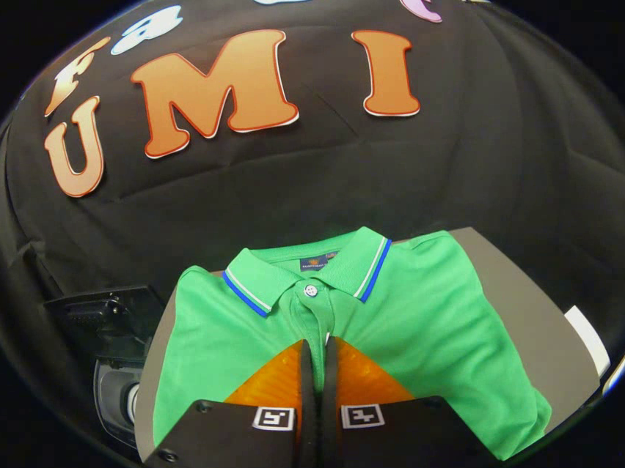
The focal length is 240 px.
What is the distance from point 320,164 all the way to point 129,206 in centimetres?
52.7

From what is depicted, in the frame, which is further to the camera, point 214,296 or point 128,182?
point 128,182

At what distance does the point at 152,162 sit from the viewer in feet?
1.471

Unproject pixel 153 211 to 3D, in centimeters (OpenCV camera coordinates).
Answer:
(-41.8, -7.3, 51.6)

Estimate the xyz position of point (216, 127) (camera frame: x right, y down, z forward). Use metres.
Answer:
(-0.213, -0.272, 0.438)

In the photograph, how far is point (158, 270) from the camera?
2.003 ft

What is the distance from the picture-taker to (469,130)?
500mm

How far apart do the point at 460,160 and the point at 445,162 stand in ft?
0.190

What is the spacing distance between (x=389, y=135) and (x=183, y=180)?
510mm

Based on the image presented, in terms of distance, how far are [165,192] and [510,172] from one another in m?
1.063

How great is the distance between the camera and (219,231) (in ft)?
1.888

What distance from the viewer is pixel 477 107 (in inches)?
18.10

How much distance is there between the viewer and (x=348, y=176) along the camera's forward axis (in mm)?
549

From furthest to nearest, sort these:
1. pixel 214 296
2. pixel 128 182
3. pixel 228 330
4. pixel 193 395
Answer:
pixel 128 182 > pixel 214 296 > pixel 228 330 > pixel 193 395

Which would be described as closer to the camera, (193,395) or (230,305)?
(193,395)

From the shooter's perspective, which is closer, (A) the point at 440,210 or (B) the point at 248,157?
(B) the point at 248,157

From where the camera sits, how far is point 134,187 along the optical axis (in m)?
0.471

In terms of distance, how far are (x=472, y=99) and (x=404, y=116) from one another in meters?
0.271

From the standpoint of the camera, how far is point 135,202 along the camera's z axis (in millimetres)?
493

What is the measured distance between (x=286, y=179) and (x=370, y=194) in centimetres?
21.5

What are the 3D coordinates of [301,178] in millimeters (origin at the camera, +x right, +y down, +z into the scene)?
(-27, -149, 537)

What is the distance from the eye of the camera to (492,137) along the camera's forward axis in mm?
509

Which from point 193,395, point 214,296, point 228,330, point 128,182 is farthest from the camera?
point 128,182
